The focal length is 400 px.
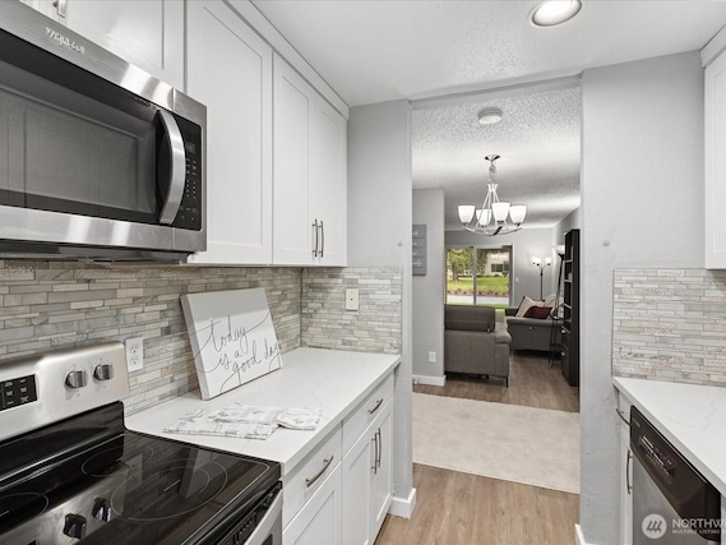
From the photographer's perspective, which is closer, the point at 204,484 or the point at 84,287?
the point at 204,484

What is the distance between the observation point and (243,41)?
1.38 metres

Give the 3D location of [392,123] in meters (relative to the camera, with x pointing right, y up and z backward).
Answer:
(0.16, 0.82, -2.22)

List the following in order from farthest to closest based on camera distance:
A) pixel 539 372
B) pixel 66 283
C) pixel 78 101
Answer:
pixel 539 372
pixel 66 283
pixel 78 101

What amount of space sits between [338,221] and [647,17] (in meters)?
1.50

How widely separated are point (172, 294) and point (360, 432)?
0.90m

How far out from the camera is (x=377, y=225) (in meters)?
2.25

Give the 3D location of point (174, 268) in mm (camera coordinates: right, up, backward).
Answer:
(-697, 14, -1473)

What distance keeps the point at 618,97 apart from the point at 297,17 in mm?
1444

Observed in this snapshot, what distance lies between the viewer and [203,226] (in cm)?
106

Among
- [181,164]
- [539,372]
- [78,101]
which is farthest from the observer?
[539,372]

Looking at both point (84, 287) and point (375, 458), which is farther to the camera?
point (375, 458)

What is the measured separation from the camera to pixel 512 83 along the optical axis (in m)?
2.01

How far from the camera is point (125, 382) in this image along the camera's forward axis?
1.18 m

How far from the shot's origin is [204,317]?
1519 mm

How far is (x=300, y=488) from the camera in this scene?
1.13 m

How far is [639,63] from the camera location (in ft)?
5.97

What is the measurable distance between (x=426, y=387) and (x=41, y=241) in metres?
4.37

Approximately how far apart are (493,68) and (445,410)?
3034 millimetres

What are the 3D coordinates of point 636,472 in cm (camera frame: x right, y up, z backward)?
(102, -75, -154)

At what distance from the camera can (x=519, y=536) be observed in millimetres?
2088

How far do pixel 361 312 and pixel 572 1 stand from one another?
160cm
